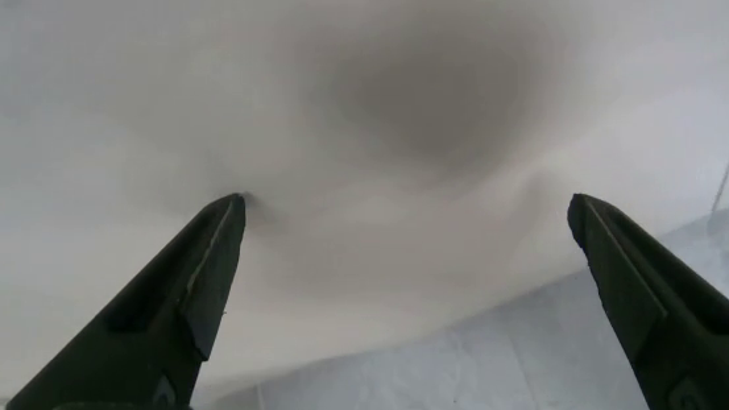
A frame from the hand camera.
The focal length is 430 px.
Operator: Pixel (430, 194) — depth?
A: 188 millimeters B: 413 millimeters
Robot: A: 188 millimeters
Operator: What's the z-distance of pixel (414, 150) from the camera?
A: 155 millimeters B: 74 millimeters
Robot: A: 155 millimeters
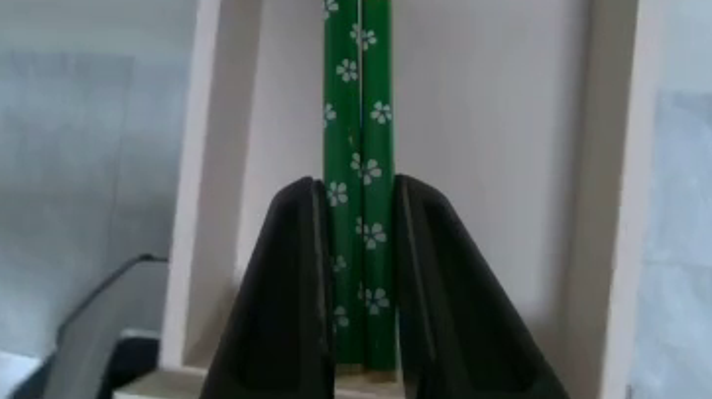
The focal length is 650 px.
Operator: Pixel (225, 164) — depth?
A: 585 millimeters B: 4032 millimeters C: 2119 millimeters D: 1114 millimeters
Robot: A: 585 millimeters
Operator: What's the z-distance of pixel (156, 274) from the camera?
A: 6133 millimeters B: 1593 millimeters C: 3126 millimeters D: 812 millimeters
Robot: D: 812 millimeters
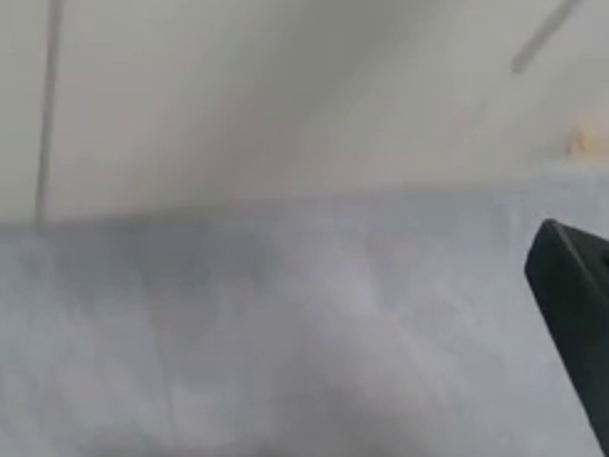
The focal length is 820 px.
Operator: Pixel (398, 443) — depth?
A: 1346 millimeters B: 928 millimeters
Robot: B: 928 millimeters
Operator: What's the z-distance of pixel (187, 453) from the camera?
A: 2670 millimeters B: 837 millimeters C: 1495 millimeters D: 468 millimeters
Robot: B: 837 millimeters
